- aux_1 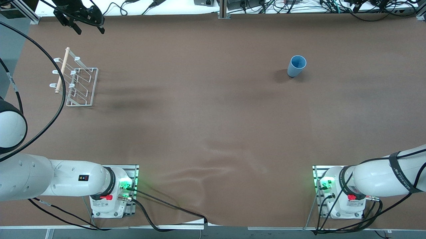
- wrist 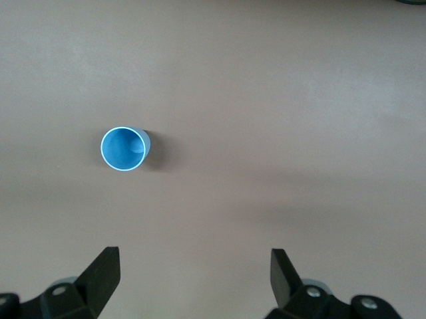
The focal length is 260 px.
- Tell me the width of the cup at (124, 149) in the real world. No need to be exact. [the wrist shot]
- 3 inches
